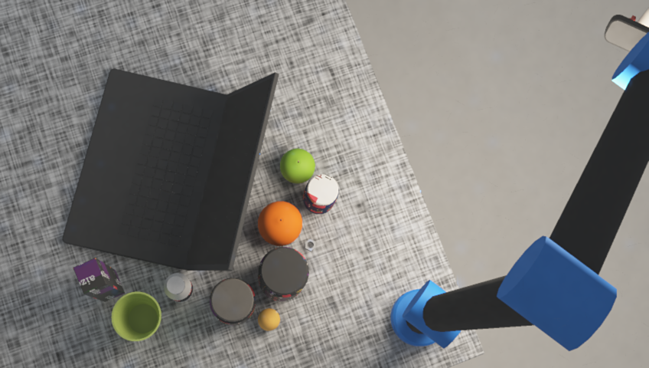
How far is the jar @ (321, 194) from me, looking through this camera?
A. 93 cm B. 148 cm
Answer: B. 148 cm
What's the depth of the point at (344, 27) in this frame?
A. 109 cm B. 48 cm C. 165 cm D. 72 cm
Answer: C. 165 cm
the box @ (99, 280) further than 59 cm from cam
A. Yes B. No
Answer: A. Yes
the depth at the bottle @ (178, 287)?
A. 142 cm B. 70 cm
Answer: A. 142 cm
